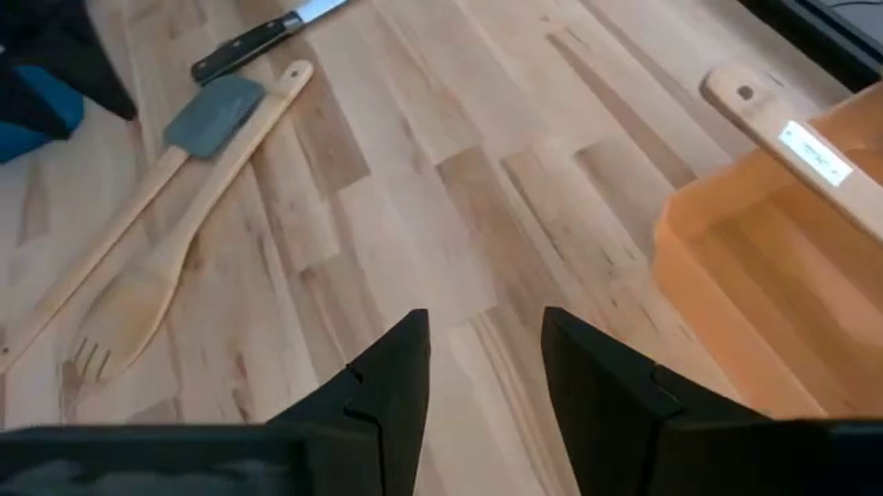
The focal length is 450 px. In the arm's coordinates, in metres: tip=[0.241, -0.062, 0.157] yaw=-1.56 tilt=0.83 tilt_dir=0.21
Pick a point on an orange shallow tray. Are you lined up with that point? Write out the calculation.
Orange shallow tray: at (767, 267)
Spot straight below the gripper: (532, 404)
Gap right in the image ≈ 0.145 m
Gap up in the image ≈ 0.074 m
Image right, in the arm's axes = (cos(yaw), sin(yaw)) = (cos(-1.56), sin(-1.56)) = (0.011, -1.000)
Image up, in the arm's axes = (-sin(yaw), cos(yaw)) = (1.000, 0.011)
Move = gap right × image right + gap up × image up = 0.145 × (0.011, -1.000) + 0.074 × (1.000, 0.011) = (0.076, -0.144) m
New position = tip + move = (0.241, -0.062) + (0.076, -0.144) = (0.317, -0.206) m
Length of the move = √(0.076² + (-0.144)²) = 0.163 m
Lined up (within 0.02 m)? 0.163 ≥ 0.02, so no
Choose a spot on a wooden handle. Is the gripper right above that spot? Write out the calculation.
Wooden handle: at (740, 91)
Spot straight below the gripper: (532, 404)
Gap right in the image ≈ 0.116 m
Gap up in the image ≈ 0.135 m
Image right, in the arm's axes = (cos(yaw), sin(yaw)) = (cos(-1.56), sin(-1.56)) = (0.011, -1.000)
Image up, in the arm's axes = (-sin(yaw), cos(yaw)) = (1.000, 0.011)
Move = gap right × image right + gap up × image up = 0.116 × (0.011, -1.000) + 0.135 × (1.000, 0.011) = (0.136, -0.115) m
New position = tip + move = (0.241, -0.062) + (0.136, -0.115) = (0.377, -0.177) m
Length of the move = √(0.136² + (-0.115)²) = 0.178 m
Lined up (within 0.02 m)? 0.178 ≥ 0.02, so no
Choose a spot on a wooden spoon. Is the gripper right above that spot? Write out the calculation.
Wooden spoon: at (124, 317)
Spot straight below the gripper: (532, 404)
Gap right in the image ≈ -0.285 m
Gap up in the image ≈ 0.063 m
Image right, in the arm's axes = (cos(yaw), sin(yaw)) = (cos(-1.56), sin(-1.56)) = (0.011, -1.000)
Image up, in the arm's axes = (-sin(yaw), cos(yaw)) = (1.000, 0.011)
Move = gap right × image right + gap up × image up = -0.285 × (0.011, -1.000) + 0.063 × (1.000, 0.011) = (0.060, 0.286) m
New position = tip + move = (0.241, -0.062) + (0.060, 0.286) = (0.301, 0.224) m
Length of the move = √(0.060² + 0.286²) = 0.292 m
Lined up (within 0.02 m)? 0.292 ≥ 0.02, so no
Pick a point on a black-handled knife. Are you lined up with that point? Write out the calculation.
Black-handled knife: at (250, 46)
Spot straight below the gripper: (532, 404)
Gap right in the image ≈ -0.236 m
Gap up in the image ≈ 0.321 m
Image right, in the arm's axes = (cos(yaw), sin(yaw)) = (cos(-1.56), sin(-1.56)) = (0.011, -1.000)
Image up, in the arm's axes = (-sin(yaw), cos(yaw)) = (1.000, 0.011)
Move = gap right × image right + gap up × image up = -0.236 × (0.011, -1.000) + 0.321 × (1.000, 0.011) = (0.318, 0.240) m
New position = tip + move = (0.241, -0.062) + (0.318, 0.240) = (0.559, 0.178) m
Length of the move = √(0.318² + 0.240²) = 0.398 m
Lined up (within 0.02 m)? 0.398 ≥ 0.02, so no
